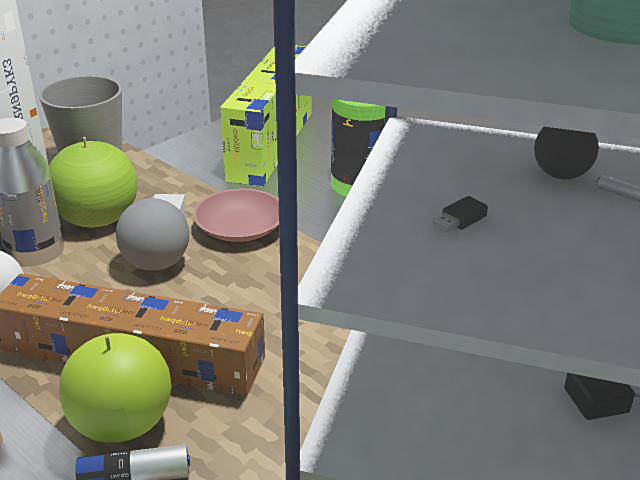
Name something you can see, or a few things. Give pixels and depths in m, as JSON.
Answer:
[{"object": "bottle", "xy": [26, 199], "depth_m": 0.705}, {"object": "bowl", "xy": [238, 214], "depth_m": 0.808}]

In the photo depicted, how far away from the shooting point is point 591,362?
422 millimetres

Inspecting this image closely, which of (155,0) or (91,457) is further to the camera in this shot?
(155,0)

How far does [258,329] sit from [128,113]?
774 mm

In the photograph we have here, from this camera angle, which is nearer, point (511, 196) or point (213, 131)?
point (511, 196)

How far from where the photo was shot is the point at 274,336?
662 mm

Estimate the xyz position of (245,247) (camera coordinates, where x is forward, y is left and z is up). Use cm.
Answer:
(76.7, 6.9, -0.7)

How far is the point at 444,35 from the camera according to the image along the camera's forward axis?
1.397 ft

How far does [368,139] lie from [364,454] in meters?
0.354

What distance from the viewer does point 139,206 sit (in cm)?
70.7

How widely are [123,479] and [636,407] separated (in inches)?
13.94

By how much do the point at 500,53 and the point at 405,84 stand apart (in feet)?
0.207

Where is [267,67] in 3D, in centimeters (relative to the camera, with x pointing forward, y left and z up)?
(91.0, 5.8, 19.0)

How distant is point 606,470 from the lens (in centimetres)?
53.6

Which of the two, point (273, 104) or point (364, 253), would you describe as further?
point (273, 104)

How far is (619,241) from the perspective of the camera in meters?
0.513

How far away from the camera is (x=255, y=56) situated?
10.477ft

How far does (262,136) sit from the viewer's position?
834 mm
